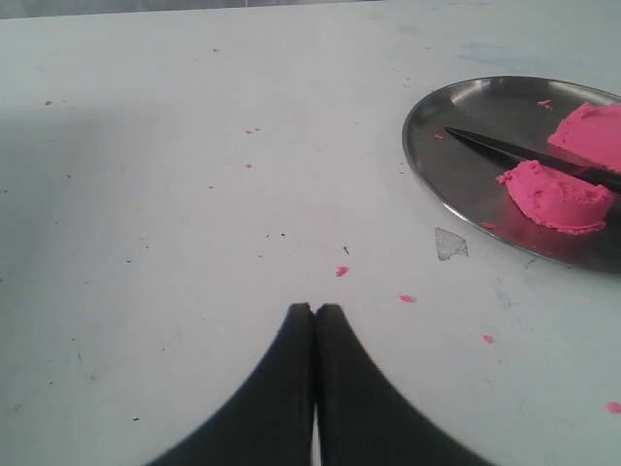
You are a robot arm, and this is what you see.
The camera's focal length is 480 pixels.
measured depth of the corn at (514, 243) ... Not in frame.
spatial distance the point at (95, 152) to the point at (131, 95) ... 9.7 centimeters.
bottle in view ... NO.
plate pixel ... (427, 160)
